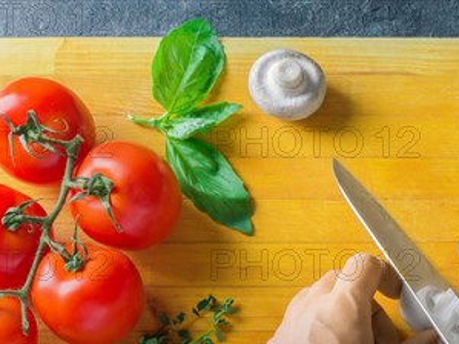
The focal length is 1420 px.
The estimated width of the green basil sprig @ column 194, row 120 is 6 cm.
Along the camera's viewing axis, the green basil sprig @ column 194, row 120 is 78 cm out.
